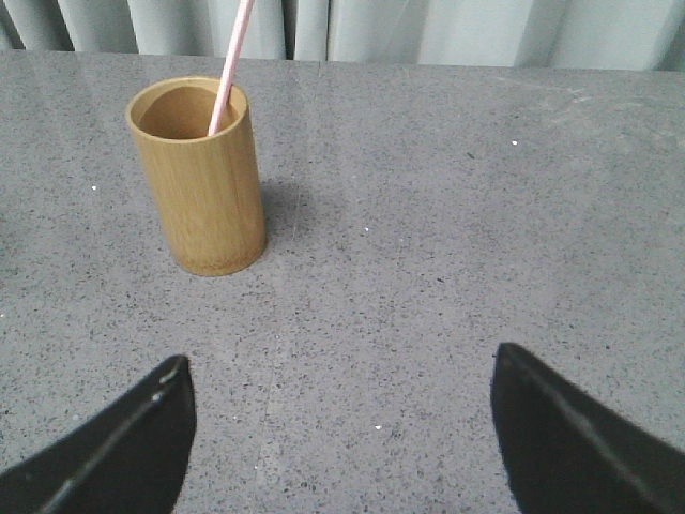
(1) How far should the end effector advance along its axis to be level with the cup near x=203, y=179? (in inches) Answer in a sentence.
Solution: Projected onto the approach axis, the distance from the fingertips to the cup near x=203, y=179 comes to 9.3 inches.
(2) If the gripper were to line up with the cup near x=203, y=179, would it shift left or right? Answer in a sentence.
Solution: With the gripper as reference, the cup near x=203, y=179 sits to the left.
